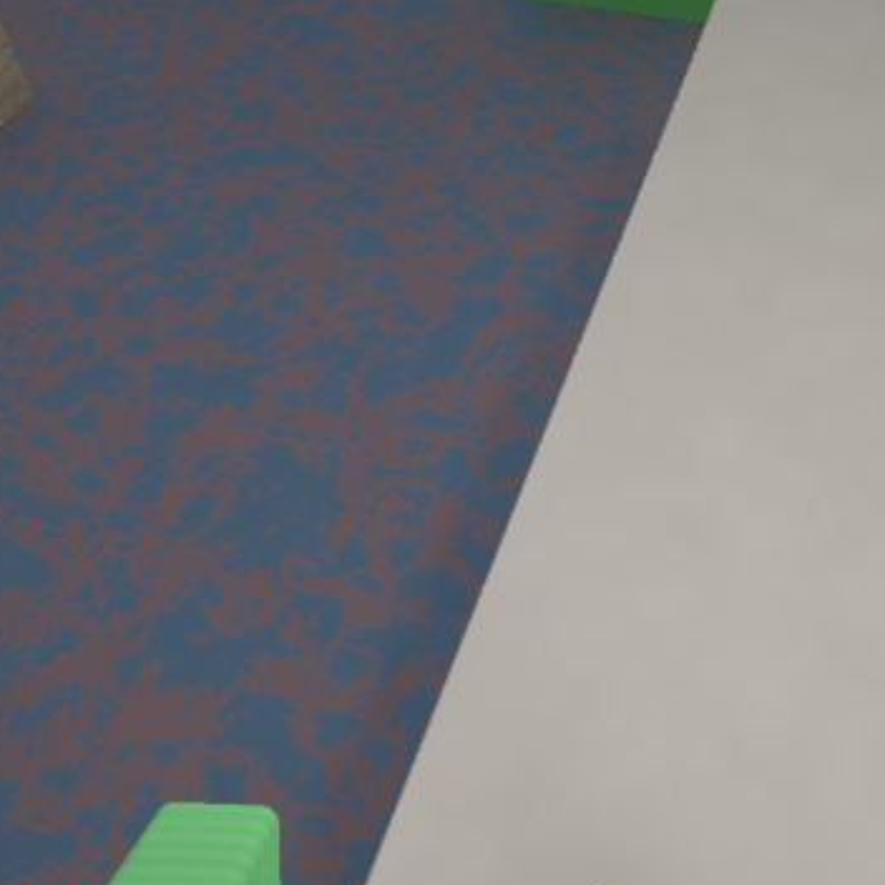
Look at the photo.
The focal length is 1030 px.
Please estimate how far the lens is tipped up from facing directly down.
roughly 40 deg

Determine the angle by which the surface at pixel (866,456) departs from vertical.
roughly 90 deg

